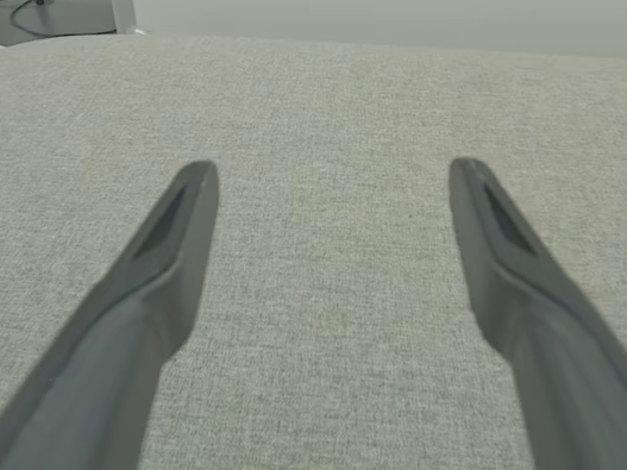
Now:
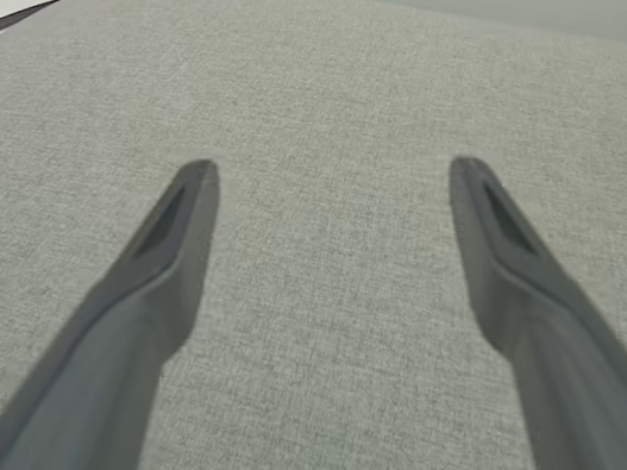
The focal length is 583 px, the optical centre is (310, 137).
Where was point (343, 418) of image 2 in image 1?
[239, 389]
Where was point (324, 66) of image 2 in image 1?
[210, 100]
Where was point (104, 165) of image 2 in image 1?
[9, 214]
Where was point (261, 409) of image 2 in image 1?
[168, 395]
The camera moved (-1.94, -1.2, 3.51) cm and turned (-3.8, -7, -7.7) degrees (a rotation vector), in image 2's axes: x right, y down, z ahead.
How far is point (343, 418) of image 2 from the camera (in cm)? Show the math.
Match in image 1: (239, 389)
Lens distortion: small
Without the rotation = (239, 389) rotated by (3.8, 7, 7.7) degrees = (282, 335)
Shift in y = 335 − 418 = -83 px
Pixels from centre = 335 − 137 = 198 px
Depth = (focal length × move down − pixels from centre × move ahead) / shift = (583 × (-1.2) − 198 × 3.51) / (-83) = (-699.6 − 694.98) / (-83) = -1394.58 / (-83) = 16.8 cm
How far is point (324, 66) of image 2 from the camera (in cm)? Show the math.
Match in image 1: (210, 100)
Lens distortion: small
Without the rotation = (210, 100) rotated by (3.8, 7, 7.7) degrees = (290, 53)
Shift in x = 290 − 324 = -34 px
Pixels from centre = 290 − 310 = -20 px
Depth = (focal length × move right − pixels from centre × move ahead) / shift = (583 × (-1.94) − (-20) × 3.51) / (-34) = (-1131.02 − (-70.2)) / (-34) = -1060.82 / (-34) = 31.2 cm
